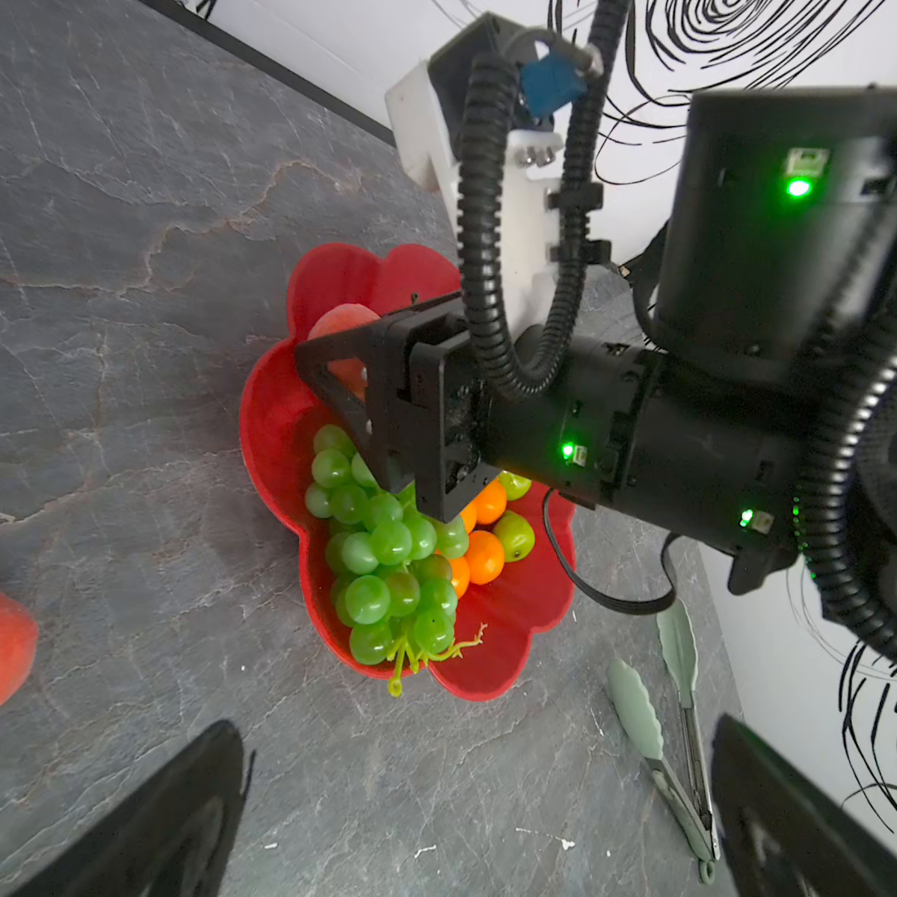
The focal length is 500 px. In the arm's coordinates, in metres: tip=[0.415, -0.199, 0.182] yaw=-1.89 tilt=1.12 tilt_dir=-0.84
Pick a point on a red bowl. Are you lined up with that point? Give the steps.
Red bowl: at (521, 602)
Spot straight below the gripper: (163, 725)
Offset right in the picture ~ 0.188 m
Offset up in the picture ~ 0.063 m
Picture right, in the arm's axes = (cos(yaw), sin(yaw)) = (cos(-1.89), sin(-1.89)) = (-0.314, -0.949)
Picture up, in the arm's axes = (-sin(yaw), cos(yaw)) = (0.949, -0.314)
Move = offset right * picture right + offset up * picture up = 0.188 * (-0.314, -0.949) + 0.063 * (0.949, -0.314) = (0.001, -0.198) m
Goal = tip + move = (0.415, -0.199) + (0.001, -0.198) = (0.416, -0.397) m
Length of the move = sqrt(0.001**2 + (-0.198)**2) = 0.198 m
Lined up (within 0.02 m)? 0.198 >= 0.02, so no
